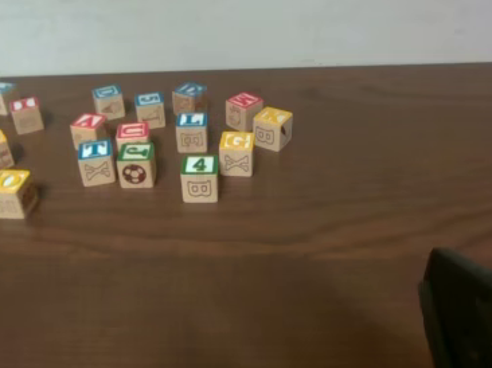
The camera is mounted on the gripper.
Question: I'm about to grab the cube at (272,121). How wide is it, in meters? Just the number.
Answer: 0.036

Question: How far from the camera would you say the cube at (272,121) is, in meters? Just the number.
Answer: 0.427

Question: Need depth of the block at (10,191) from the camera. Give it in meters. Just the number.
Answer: 0.356

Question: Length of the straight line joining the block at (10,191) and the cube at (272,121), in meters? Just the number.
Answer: 0.245

